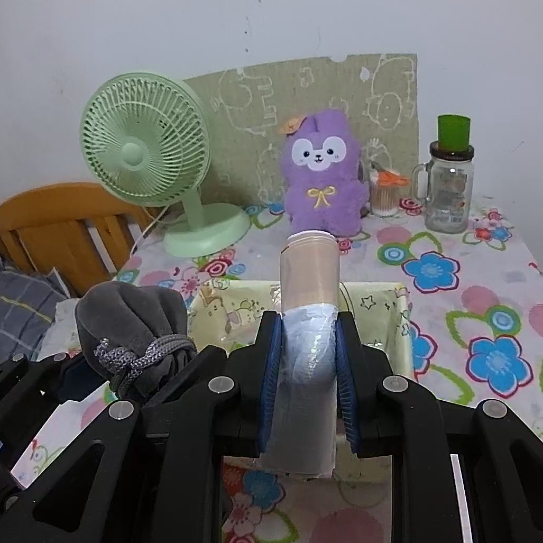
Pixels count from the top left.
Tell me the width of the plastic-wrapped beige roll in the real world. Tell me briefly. Roughly 2.5 cm.
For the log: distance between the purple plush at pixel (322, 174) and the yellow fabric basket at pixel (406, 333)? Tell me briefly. Roughly 33.1 cm in a straight line.
